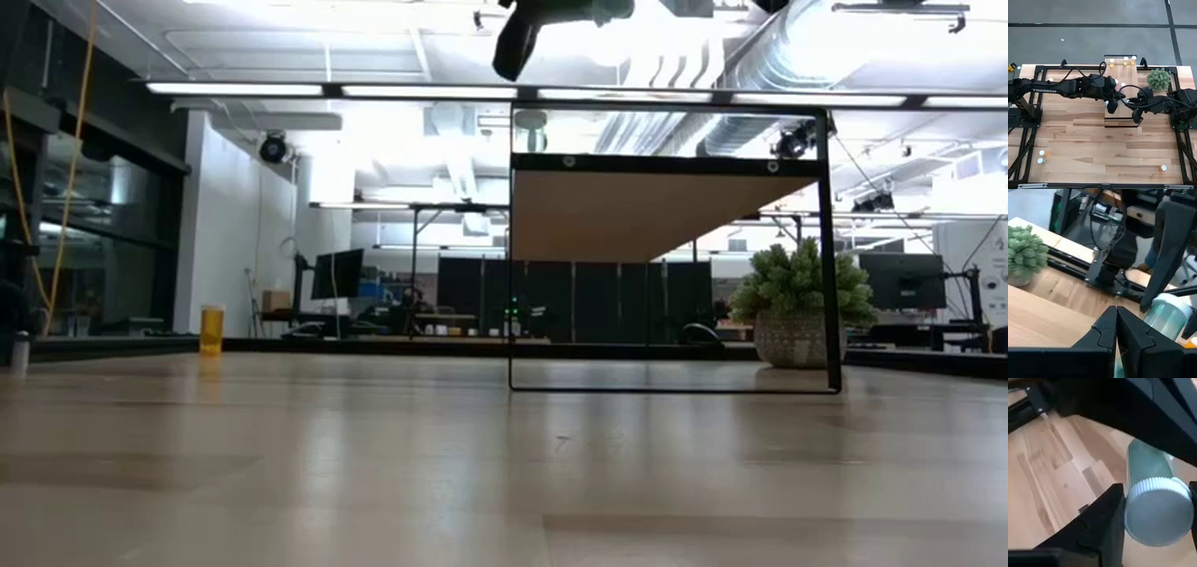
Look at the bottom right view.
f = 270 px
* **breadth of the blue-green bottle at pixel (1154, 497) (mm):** 23
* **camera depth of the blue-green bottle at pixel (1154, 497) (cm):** 9.3
